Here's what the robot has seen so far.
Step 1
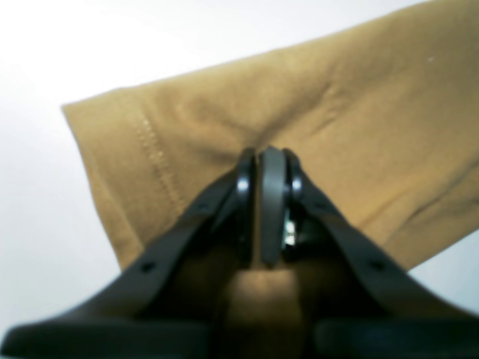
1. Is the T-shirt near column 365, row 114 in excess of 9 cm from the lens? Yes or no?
Yes
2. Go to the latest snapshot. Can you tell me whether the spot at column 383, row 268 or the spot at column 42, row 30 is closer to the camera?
The spot at column 383, row 268 is nearer the lens.
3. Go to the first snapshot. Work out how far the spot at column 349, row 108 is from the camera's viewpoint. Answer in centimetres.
Somewhere near 13.6 cm.
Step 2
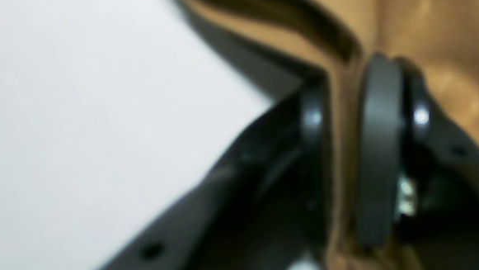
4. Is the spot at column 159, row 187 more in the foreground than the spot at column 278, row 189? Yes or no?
No
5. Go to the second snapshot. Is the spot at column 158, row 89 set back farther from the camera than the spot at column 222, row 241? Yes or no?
Yes
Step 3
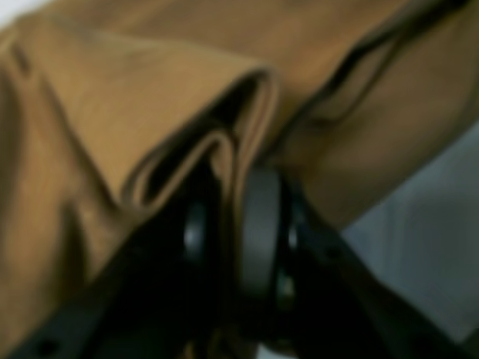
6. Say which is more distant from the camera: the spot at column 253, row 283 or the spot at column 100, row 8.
The spot at column 100, row 8 is further.
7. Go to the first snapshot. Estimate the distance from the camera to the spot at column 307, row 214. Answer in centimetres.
Maybe 8.7 cm.
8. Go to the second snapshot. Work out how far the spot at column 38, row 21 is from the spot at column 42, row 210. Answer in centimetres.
~4.4 cm
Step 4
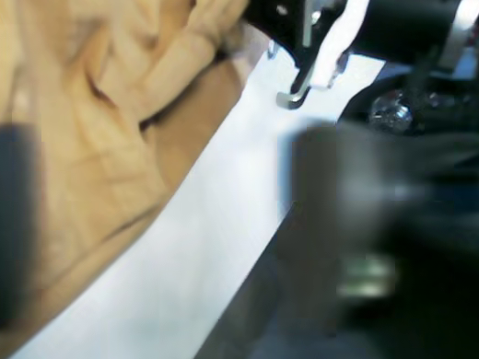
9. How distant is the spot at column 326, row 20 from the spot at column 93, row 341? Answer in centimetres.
About 21.9 cm, straight-line.
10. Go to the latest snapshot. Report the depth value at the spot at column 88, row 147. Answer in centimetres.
Looks like 24.2 cm.
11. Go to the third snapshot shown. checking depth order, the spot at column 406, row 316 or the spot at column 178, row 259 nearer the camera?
The spot at column 406, row 316, by the look of it.
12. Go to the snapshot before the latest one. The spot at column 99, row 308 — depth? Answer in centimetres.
Looks like 7.0 cm.
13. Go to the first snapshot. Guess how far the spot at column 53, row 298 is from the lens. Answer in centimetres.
That's 12.4 cm.
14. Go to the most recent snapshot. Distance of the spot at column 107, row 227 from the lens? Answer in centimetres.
The spot at column 107, row 227 sits about 25.5 cm away.
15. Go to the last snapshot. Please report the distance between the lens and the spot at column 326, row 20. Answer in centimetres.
Approximately 29.0 cm.
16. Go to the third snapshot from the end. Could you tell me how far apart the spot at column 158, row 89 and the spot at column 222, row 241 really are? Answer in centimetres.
Approximately 5.7 cm.
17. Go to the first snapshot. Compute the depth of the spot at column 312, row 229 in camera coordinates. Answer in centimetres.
About 8.5 cm from the camera.
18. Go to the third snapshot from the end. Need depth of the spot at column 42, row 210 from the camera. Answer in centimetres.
12.3 cm from the camera.
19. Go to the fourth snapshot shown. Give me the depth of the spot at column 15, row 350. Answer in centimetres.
21.8 cm from the camera.
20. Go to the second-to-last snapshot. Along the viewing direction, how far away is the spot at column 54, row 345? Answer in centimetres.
Looks like 6.3 cm.
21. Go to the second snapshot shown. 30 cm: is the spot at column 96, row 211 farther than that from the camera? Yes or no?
No
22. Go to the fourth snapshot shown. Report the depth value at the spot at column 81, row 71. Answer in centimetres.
Its depth is about 24.2 cm.
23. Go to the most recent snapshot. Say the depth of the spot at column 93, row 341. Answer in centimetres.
Depth: 26.1 cm.
